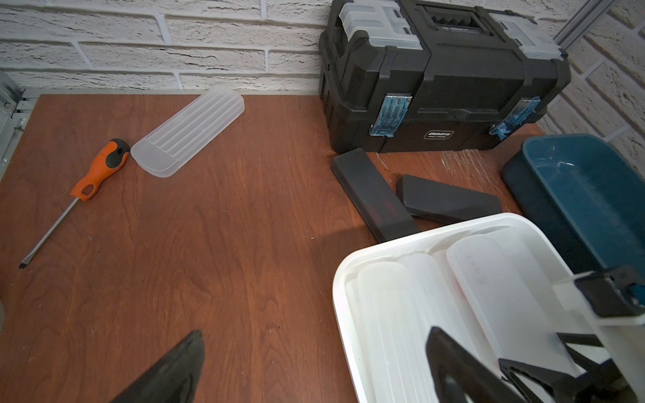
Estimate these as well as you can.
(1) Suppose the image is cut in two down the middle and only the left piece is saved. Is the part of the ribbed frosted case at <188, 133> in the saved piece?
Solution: Yes.
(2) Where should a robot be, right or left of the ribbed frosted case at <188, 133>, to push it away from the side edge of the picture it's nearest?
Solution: Left.
